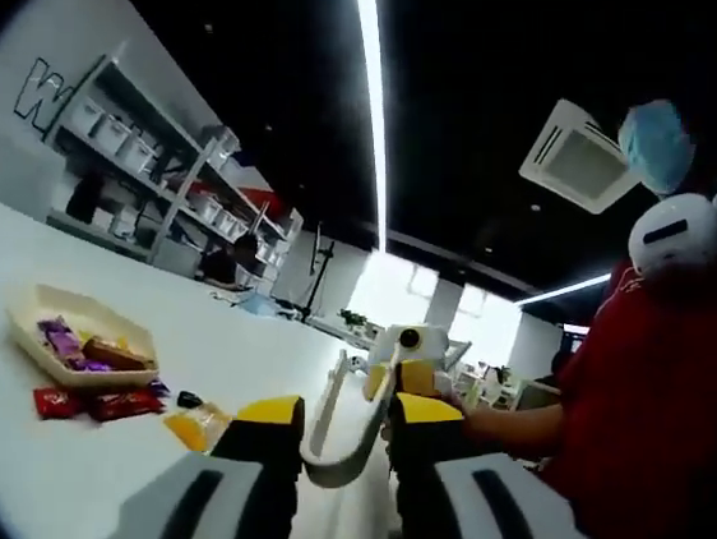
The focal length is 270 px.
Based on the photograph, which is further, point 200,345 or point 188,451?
point 200,345

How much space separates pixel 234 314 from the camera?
0.96 meters

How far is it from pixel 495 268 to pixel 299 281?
3967mm

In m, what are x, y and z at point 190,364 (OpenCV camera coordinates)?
(-0.253, 0.143, 0.332)

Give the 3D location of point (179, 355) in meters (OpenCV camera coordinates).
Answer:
(-0.279, 0.133, 0.337)

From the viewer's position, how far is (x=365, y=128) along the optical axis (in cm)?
265.1

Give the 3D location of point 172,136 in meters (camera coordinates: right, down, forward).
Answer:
(-1.708, -1.274, 1.842)

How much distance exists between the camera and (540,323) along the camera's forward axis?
529.1cm

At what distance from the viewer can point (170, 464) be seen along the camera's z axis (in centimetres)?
12.5

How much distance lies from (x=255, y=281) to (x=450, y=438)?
4.57 meters

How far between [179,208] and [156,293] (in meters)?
1.98

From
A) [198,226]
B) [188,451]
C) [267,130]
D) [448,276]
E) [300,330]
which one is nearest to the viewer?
[188,451]

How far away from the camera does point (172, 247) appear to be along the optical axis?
2119mm

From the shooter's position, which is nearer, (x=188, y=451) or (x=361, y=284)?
(x=188, y=451)

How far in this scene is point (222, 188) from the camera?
2919 millimetres

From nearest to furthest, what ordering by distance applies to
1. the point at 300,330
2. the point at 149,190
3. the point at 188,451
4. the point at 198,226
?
the point at 188,451
the point at 300,330
the point at 149,190
the point at 198,226

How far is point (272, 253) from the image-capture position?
4.42 metres

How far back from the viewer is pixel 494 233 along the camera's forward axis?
3.69 meters

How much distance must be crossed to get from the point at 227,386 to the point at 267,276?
15.120ft

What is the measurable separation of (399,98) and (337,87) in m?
0.61

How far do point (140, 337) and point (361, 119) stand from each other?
283.3 centimetres

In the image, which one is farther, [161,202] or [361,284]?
[361,284]

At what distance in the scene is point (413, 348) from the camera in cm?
27.4
